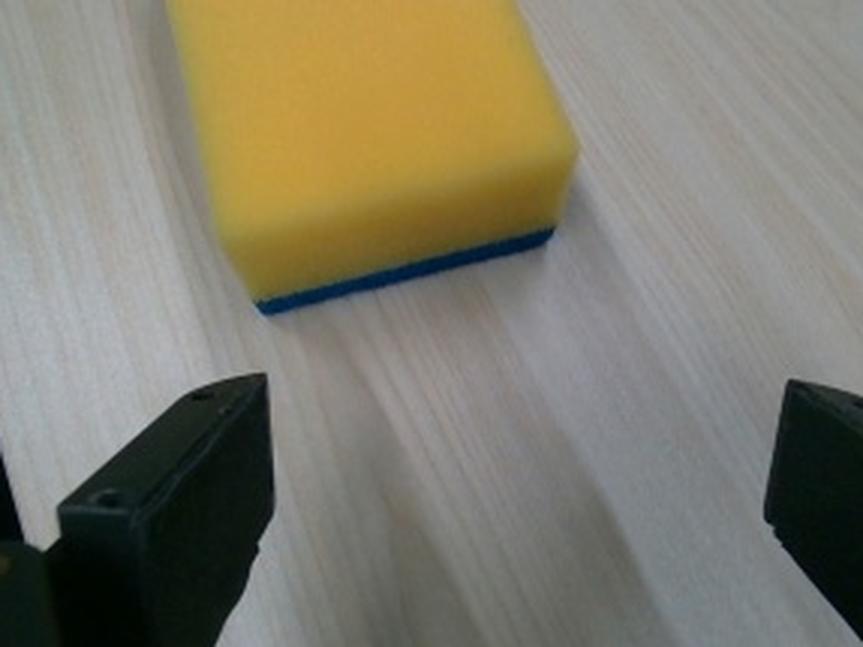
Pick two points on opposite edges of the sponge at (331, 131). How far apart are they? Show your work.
Actual size ≈ 6.7 cm
Endpoints: (204, 160), (547, 84)
Size in the image = sqrt((547 - 204)^2 + (160 - 84)^2) = 351 px
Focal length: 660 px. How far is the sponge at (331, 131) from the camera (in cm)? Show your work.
Depth = focal length * actual size / size in the image = 660 * 6.7 / 351 = 12.6 cm
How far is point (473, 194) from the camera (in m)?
0.125
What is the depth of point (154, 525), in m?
0.062
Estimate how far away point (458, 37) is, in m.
0.130
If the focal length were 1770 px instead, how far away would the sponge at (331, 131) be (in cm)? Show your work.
Depth = focal length * actual size / size in the image = 1770 * 6.7 / 351 = 33.8 cm
